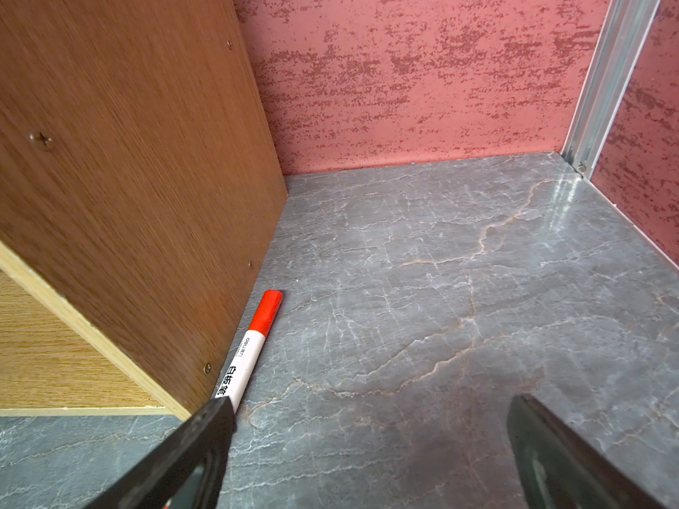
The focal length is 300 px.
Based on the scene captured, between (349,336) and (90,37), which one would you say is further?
(349,336)

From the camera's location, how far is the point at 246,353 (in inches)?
8.67

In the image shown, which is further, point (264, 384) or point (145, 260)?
point (264, 384)

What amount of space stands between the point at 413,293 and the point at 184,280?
170mm

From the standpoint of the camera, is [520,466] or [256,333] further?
[256,333]

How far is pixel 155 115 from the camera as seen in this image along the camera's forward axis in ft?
0.59

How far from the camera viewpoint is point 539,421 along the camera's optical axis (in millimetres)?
76

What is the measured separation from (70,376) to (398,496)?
235 mm

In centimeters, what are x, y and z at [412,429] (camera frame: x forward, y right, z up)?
(18.0, 4.5, -10.0)

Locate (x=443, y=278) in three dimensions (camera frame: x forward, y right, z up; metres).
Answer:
(0.255, 0.093, -0.019)

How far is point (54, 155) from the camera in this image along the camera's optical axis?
5.02 inches

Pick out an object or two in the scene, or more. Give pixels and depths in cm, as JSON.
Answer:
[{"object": "red-capped marker", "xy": [251, 349], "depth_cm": 22.4}]

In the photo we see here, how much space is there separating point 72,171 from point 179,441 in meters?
0.12

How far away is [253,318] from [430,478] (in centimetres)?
17.0

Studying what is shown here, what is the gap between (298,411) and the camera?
0.20 m

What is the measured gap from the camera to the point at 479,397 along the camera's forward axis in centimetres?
18.5

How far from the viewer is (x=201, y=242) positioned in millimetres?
216

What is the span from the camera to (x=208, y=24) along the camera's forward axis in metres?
0.23
